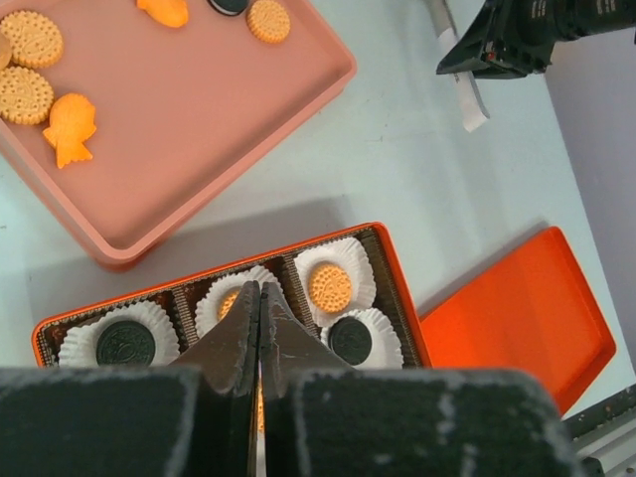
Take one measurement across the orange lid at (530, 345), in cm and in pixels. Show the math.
True size ≈ 21.3 cm
Edge pixels: (480, 275), (572, 404)
Size in pixels = √((572 − 480)² + (404 − 275)²) = 158 px
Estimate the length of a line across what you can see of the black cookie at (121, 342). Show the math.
True size ≈ 4.4 cm
Edge pixels: (97, 342), (154, 342)
Size in pixels = 154 − 97 = 57 px
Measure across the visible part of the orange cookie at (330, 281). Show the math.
True size ≈ 4.8 cm
Edge pixels: (330, 264), (330, 312)
Size in pixels = 312 − 264 = 48 px
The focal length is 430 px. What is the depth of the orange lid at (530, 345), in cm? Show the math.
Distance from the camera = focal length × true size / size in pixels = 430 × 21.3 / 158 = 58.0 cm
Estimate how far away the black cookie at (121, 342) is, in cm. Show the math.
Distance from the camera = focal length × true size / size in pixels = 430 × 4.4 / 57 = 33.2 cm
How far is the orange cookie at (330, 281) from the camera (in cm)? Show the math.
Distance from the camera = focal length × true size / size in pixels = 430 × 4.8 / 48 = 43.0 cm
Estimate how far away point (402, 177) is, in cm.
51.7
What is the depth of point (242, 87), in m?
0.437
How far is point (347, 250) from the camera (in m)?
0.446
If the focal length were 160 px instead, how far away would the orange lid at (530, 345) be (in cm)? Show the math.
Distance from the camera = focal length × true size / size in pixels = 160 × 21.3 / 158 = 21.6 cm
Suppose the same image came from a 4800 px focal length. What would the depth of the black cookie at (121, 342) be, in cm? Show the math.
Distance from the camera = focal length × true size / size in pixels = 4800 × 4.4 / 57 = 370.5 cm
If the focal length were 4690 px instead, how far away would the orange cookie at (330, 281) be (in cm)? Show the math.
Distance from the camera = focal length × true size / size in pixels = 4690 × 4.8 / 48 = 469.0 cm
